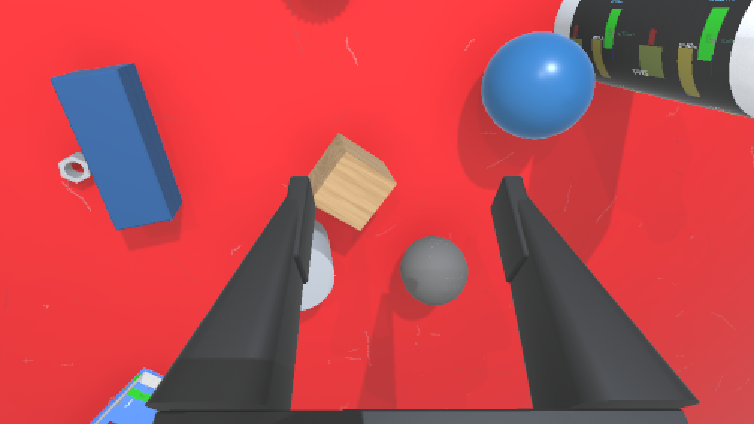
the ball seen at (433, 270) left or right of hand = right
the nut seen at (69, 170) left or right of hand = left
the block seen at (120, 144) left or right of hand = left
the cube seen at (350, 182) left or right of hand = left
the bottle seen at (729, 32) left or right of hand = right
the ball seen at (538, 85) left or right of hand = right
